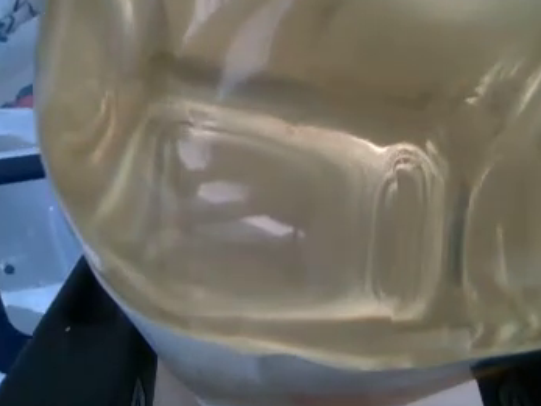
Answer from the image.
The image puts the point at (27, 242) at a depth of 21.6 centimetres.
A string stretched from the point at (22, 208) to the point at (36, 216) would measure 0.7 centimetres.
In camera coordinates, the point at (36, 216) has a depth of 22.4 centimetres.
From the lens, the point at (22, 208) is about 22.0 centimetres away.
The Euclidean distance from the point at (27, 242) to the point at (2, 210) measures 1.7 centimetres.
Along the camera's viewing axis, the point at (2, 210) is 21.2 centimetres out.
